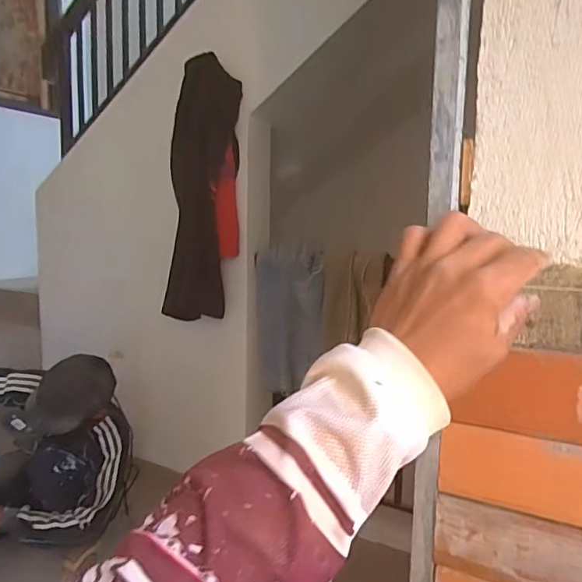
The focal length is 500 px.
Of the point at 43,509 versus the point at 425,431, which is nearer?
the point at 425,431

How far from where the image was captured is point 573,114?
36.2cm

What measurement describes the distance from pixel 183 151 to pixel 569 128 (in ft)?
4.81

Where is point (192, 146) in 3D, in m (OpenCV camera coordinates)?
(-0.326, -0.475, 1.653)

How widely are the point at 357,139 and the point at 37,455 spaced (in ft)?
4.72

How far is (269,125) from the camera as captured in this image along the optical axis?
1.67 metres

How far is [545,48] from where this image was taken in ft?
1.20

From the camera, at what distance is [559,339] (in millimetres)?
382

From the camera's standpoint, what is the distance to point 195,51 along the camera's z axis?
5.333 ft

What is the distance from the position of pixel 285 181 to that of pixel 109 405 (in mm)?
964

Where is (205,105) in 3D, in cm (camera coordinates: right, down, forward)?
(-27.7, -60.0, 162.3)

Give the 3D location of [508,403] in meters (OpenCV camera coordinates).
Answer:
(0.164, 0.085, 0.379)

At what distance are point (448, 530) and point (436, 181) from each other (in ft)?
0.93

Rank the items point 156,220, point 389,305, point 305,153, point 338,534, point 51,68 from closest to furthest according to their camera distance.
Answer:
point 338,534, point 389,305, point 305,153, point 156,220, point 51,68

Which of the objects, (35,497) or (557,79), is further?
(35,497)

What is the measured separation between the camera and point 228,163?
5.340 ft

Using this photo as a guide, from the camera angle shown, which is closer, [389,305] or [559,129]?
[389,305]

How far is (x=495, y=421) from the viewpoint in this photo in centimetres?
38.4

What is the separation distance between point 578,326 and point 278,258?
1.31 metres

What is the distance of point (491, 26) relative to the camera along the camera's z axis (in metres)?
0.38

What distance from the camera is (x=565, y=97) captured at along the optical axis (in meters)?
0.36

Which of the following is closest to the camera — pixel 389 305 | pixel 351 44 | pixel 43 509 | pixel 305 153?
pixel 389 305
